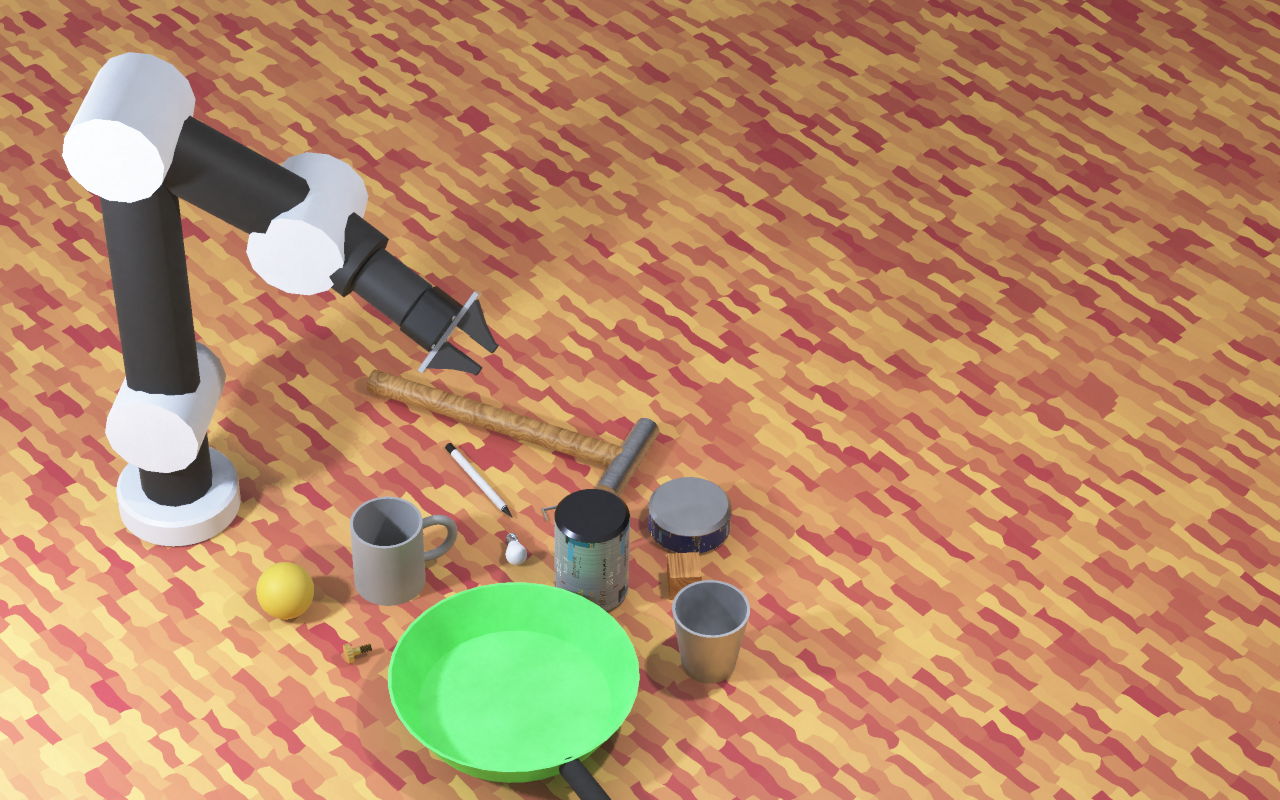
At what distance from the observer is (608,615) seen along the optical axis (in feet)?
8.960

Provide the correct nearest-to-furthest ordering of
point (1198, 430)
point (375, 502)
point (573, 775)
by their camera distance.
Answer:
point (573, 775), point (375, 502), point (1198, 430)

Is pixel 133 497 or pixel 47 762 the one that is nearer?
pixel 47 762

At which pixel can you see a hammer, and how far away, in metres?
[528, 428], 2.954 metres

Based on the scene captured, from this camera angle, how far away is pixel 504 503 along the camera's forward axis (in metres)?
2.893

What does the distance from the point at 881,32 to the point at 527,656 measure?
1133mm

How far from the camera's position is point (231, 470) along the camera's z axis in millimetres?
2884

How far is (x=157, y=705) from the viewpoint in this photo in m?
2.698

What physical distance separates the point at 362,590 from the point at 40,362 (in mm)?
509

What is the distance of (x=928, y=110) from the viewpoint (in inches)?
134.09

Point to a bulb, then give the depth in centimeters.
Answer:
(515,550), 282.6 centimeters

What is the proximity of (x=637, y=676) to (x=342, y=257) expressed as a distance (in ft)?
1.599

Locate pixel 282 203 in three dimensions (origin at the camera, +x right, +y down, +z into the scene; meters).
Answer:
(-0.336, -0.185, 2.635)

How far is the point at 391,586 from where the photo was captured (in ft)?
9.115

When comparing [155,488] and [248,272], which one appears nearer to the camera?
[155,488]

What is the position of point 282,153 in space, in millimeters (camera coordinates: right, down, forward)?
(-424, -292, 3326)

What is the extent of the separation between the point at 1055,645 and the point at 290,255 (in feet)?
2.760

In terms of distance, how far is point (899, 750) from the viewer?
105.13 inches

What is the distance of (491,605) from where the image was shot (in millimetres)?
2761
